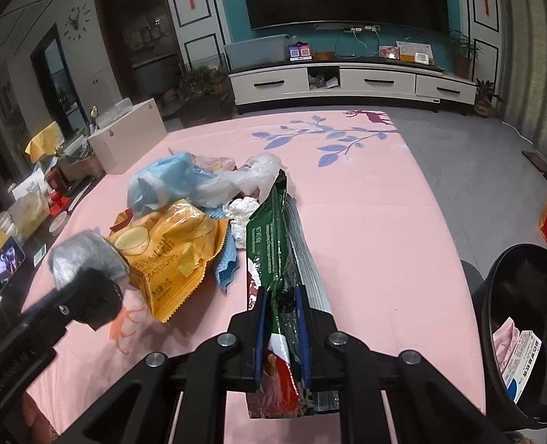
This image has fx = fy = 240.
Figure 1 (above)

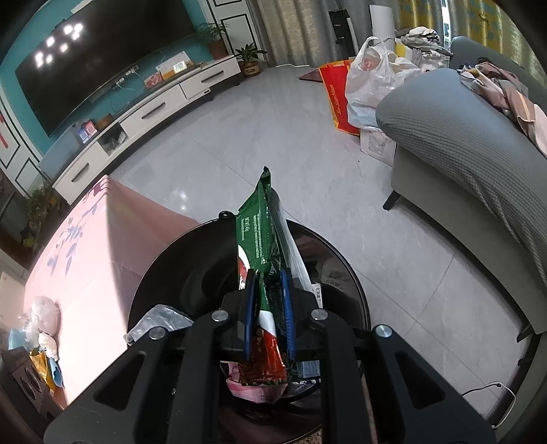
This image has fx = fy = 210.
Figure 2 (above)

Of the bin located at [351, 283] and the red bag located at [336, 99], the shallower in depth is the bin.
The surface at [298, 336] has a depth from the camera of 6.6 centimetres.
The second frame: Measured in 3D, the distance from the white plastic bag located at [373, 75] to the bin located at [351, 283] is 66.9 centimetres.
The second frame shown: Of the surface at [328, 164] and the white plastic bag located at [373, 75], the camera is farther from the surface at [328, 164].
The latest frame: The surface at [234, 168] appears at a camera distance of 96.4 centimetres.
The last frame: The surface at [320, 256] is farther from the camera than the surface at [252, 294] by 8.5 centimetres.
